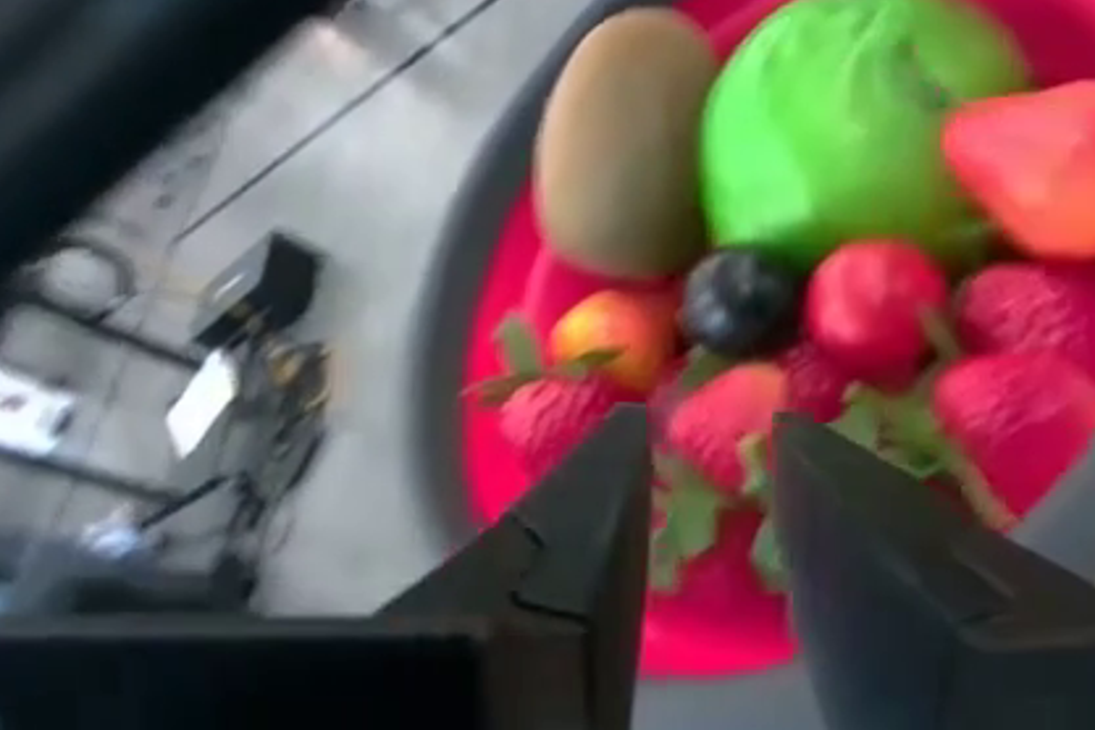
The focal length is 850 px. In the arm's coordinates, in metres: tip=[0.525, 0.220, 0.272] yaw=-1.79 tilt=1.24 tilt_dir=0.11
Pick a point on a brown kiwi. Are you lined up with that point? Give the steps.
Brown kiwi: pixel (615, 177)
Where the gripper would land if lowered vertically: (1064, 667)
Gap right in the image ≈ -0.037 m
Gap up in the image ≈ 0.103 m
Image right, in the arm's axes = (cos(yaw), sin(yaw)) = (cos(-1.79), sin(-1.79)) = (-0.217, -0.976)
Image up, in the arm's axes = (-sin(yaw), cos(yaw)) = (0.976, -0.217)
Move = gap right · image right + gap up · image up = -0.037 · (-0.217, -0.976) + 0.103 · (0.976, -0.217) = (0.109, 0.014) m
Target = tip + move = (0.525, 0.220) + (0.109, 0.014) = (0.634, 0.234) m
Length of the move = √(0.109² + 0.014²) = 0.110 m
Lined up (within 0.02 m)? 0.110 ≥ 0.02, so no
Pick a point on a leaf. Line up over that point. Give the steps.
Leaf: pixel (515, 340)
Where the gripper would land if lowered vertically: (1064, 667)
Gap right in the image ≈ -0.075 m
Gap up in the image ≈ 0.074 m
Image right, in the arm's axes = (cos(yaw), sin(yaw)) = (cos(-1.79), sin(-1.79)) = (-0.217, -0.976)
Image up, in the arm's axes = (-sin(yaw), cos(yaw)) = (0.976, -0.217)
Move = gap right · image right + gap up · image up = -0.075 · (-0.217, -0.976) + 0.074 · (0.976, -0.217) = (0.088, 0.057) m
Target = tip + move = (0.525, 0.220) + (0.088, 0.057) = (0.613, 0.277) m
Length of the move = √(0.088² + 0.057²) = 0.105 m
Lined up already (within 0.02 m)? 0.105 ≥ 0.02, so no
